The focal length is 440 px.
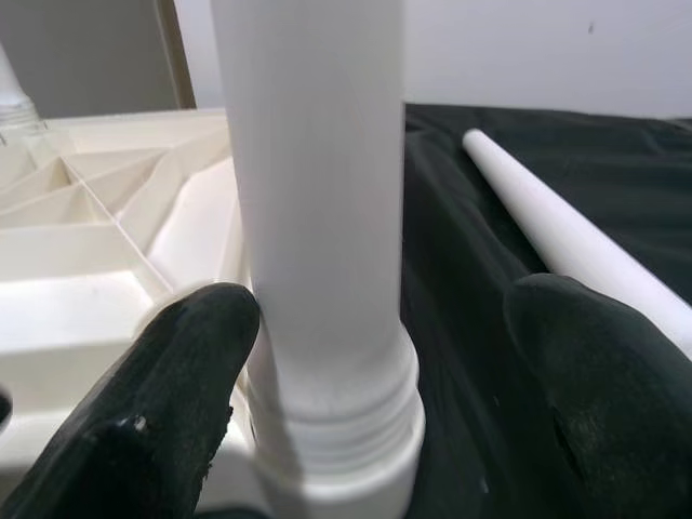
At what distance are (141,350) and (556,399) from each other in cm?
7.3

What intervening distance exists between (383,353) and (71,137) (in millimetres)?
387

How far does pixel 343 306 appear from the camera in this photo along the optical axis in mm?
98

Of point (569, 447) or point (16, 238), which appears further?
point (16, 238)

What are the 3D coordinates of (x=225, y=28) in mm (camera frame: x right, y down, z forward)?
(-22, -41, 79)

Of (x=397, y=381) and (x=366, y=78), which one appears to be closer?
(x=366, y=78)

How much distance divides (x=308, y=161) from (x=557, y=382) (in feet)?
0.199

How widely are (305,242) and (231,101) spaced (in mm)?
31

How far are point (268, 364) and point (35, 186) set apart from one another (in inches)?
11.40

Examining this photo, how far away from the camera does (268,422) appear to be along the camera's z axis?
0.109 meters

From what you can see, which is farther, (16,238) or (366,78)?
(16,238)

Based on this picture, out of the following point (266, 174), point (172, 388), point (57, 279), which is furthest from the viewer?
point (57, 279)

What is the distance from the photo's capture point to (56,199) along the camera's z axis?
28.5 cm

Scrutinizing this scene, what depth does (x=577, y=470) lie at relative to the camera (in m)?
0.081

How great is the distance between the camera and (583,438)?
0.233 feet

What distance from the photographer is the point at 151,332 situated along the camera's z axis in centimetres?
7.2

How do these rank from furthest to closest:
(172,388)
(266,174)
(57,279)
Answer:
(57,279) → (266,174) → (172,388)

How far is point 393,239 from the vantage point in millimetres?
99

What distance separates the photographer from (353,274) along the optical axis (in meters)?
0.094

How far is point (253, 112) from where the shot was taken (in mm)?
82

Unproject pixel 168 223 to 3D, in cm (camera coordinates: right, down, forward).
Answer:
(-10.5, -1.9, 25.9)

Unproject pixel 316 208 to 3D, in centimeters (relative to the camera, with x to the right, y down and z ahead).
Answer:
(-0.6, -0.9, 8.7)

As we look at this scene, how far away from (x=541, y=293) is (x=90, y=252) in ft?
0.722
